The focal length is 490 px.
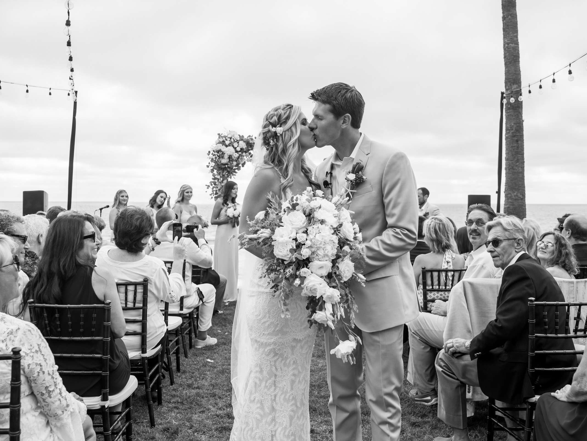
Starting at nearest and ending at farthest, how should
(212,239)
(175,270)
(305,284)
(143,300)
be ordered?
1. (305,284)
2. (143,300)
3. (175,270)
4. (212,239)

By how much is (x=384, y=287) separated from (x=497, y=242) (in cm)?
124

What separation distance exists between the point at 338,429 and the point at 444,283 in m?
3.21

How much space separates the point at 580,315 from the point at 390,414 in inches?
89.0

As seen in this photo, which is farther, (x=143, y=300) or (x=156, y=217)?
(x=156, y=217)

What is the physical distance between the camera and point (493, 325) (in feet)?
11.1

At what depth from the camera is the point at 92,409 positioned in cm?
330

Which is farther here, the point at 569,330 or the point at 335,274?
the point at 569,330

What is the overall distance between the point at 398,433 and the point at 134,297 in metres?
2.45

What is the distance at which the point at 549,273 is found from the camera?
3449 mm

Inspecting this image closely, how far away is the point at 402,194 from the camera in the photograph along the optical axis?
297cm

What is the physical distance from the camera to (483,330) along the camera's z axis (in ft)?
11.3

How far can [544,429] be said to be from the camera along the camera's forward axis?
2.83m

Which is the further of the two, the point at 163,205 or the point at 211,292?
the point at 163,205

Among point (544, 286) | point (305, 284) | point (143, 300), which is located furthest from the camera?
point (143, 300)

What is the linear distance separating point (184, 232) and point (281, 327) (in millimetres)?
4973

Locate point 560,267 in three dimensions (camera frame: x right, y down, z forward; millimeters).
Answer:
(2519, 439, 4650)

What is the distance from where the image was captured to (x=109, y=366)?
3349 millimetres

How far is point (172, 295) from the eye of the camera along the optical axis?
508cm

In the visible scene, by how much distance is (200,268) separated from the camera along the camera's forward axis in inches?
310

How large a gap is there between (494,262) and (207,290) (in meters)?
4.34

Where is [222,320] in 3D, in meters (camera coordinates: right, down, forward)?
(-1.22, 1.70, 8.47)

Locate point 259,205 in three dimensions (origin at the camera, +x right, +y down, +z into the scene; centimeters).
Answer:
(-22, -9, 312)
